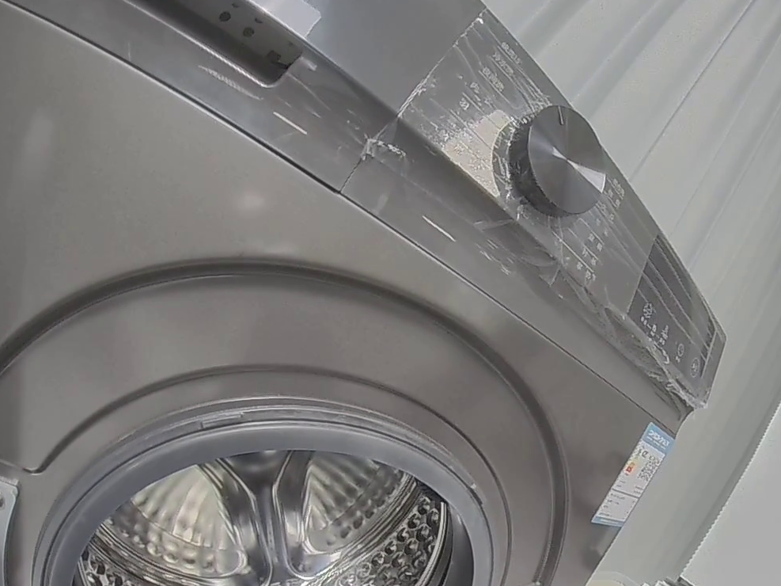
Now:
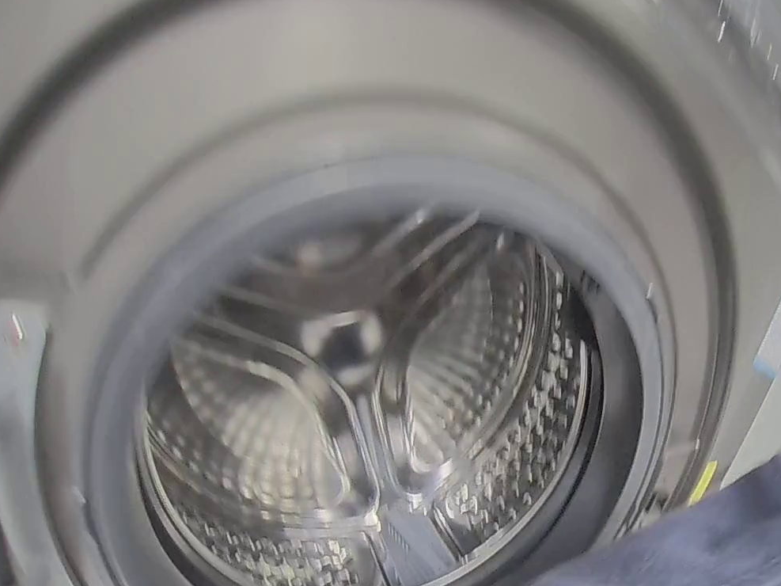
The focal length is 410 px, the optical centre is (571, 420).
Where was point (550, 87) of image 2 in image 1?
[386, 349]
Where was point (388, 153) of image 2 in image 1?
[252, 415]
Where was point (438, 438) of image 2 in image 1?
[330, 529]
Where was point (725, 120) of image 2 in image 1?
[554, 352]
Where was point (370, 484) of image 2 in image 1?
[264, 561]
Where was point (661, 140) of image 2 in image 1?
[489, 375]
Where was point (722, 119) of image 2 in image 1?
[550, 352]
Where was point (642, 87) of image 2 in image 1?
[471, 339]
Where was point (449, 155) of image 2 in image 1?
[298, 414]
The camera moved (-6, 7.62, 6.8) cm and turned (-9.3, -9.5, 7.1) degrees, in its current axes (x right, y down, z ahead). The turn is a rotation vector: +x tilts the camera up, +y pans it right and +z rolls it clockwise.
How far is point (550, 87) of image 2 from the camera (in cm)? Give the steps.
Match in image 1: (386, 349)
Lens distortion: too large to triangulate
Depth by eye ~ 13.9 cm
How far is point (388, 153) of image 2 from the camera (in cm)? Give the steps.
Match in image 1: (252, 415)
Lens distortion: too large to triangulate
Depth by eye ~ 11.6 cm
